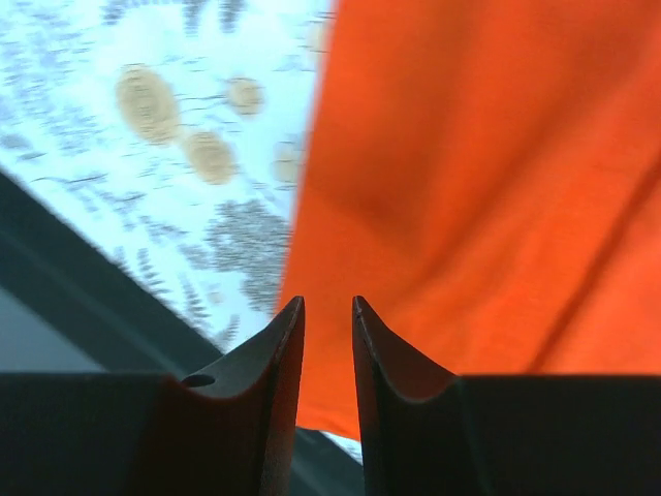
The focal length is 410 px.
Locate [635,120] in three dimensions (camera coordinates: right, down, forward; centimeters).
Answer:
(10.5, -4.6, 13.8)

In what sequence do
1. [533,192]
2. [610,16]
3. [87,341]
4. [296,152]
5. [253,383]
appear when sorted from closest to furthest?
[253,383], [610,16], [533,192], [296,152], [87,341]

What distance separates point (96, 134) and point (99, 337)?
175mm

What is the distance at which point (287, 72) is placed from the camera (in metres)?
0.173

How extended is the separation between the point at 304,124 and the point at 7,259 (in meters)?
0.278

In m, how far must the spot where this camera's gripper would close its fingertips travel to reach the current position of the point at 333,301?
0.073

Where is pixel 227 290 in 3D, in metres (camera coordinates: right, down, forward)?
(-0.063, 0.024, 0.250)

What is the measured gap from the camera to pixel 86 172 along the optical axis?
0.239 m

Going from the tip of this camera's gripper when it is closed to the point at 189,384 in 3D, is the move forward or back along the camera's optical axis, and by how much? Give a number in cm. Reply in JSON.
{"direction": "back", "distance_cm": 7.7}

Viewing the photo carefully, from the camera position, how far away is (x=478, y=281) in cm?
18.9

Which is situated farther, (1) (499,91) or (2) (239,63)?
(2) (239,63)

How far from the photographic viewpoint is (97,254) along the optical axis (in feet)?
0.895

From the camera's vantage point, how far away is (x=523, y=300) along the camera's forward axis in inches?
7.37

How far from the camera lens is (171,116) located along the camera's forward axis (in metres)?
0.202

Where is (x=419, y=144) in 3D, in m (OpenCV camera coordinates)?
(0.037, -0.045, 0.167)

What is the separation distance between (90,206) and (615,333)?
0.966 feet

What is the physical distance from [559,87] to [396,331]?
0.435 ft

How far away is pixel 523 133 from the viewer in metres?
0.152

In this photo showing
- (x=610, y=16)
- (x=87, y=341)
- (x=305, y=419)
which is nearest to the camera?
(x=610, y=16)

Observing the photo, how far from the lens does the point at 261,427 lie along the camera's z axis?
66mm

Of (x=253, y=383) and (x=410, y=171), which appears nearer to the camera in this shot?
(x=253, y=383)

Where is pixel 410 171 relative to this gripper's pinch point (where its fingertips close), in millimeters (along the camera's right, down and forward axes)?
(36, -54, 25)

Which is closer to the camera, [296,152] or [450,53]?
[450,53]

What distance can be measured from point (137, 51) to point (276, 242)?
0.113 m

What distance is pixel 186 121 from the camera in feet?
0.658

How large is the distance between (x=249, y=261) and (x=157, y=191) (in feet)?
0.214

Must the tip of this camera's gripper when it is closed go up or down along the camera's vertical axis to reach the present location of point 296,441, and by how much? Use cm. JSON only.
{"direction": "down", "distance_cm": 12.3}
